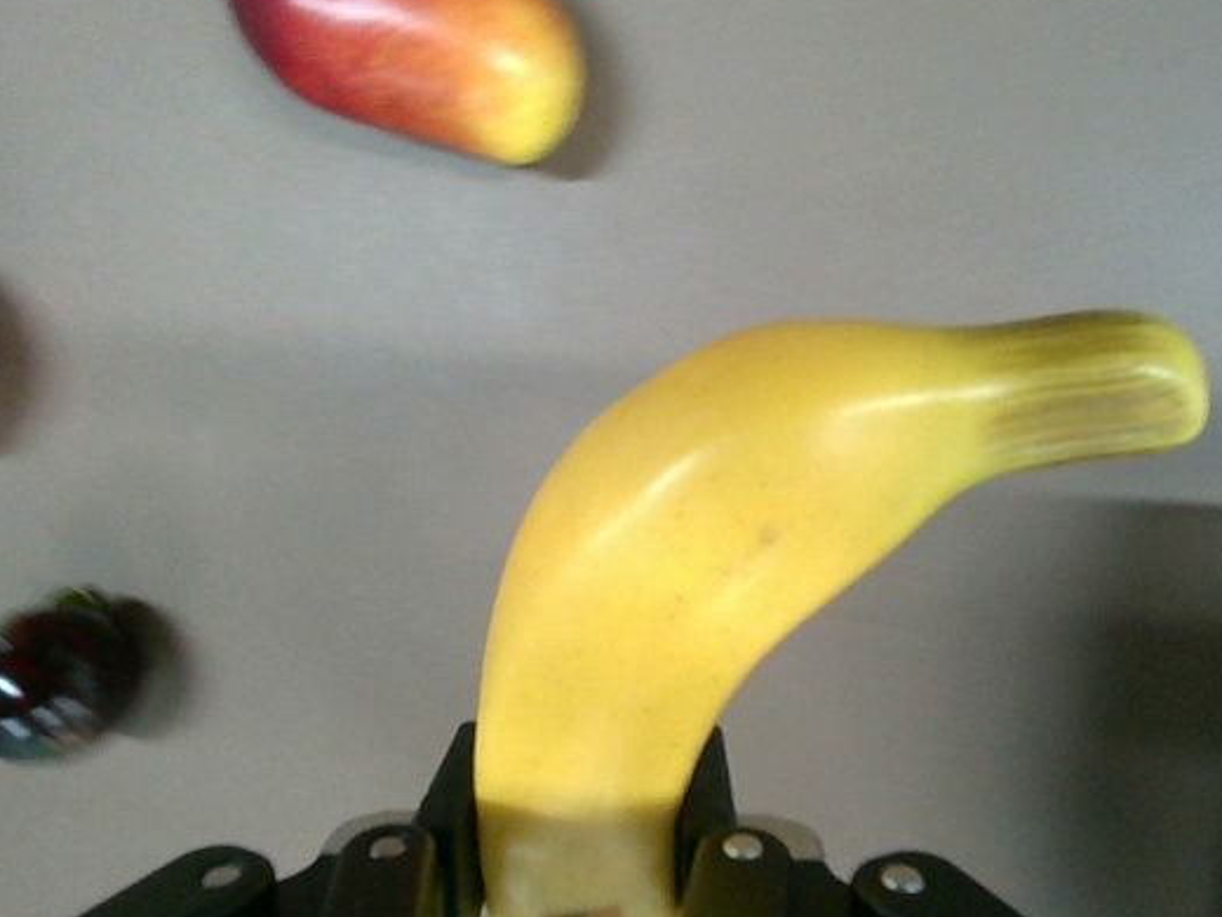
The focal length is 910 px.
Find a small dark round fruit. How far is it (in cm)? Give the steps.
Position in the image: (43, 675)
Edges: (22, 614), (93, 744)
Span in the image = √((93 - 22)² + (744 - 614)²) = 148 px
Physical span ≈ 5.6 cm
Distance from the camera = focal length · physical span / span in the image = 910 · 5.6 / 148 = 34.4 cm
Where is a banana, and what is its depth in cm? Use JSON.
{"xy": [755, 499], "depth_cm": 11.2}
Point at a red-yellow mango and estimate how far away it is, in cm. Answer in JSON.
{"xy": [403, 24], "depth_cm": 25.9}
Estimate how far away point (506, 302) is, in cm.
32.1
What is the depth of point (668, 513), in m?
0.11
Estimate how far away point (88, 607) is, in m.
0.36
